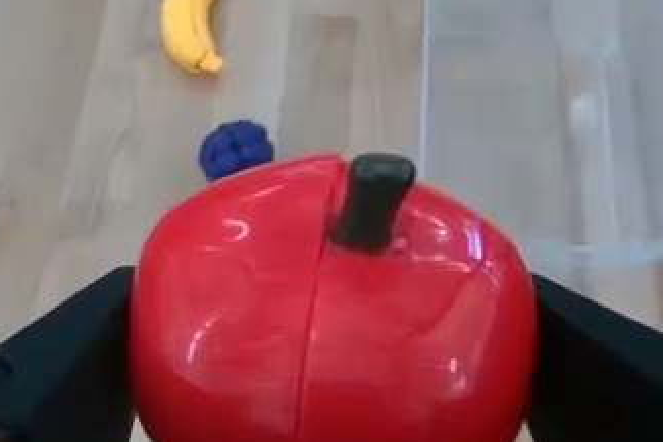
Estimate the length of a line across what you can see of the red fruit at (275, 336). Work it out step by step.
Physical span ≈ 5.2 cm
Edge pixels: (133, 289), (522, 418)
Span in pixels = √((522 - 133)² + (418 - 289)²) = 410 px
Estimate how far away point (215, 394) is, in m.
0.076
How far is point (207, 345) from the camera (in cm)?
7.8
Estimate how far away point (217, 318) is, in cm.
7.9
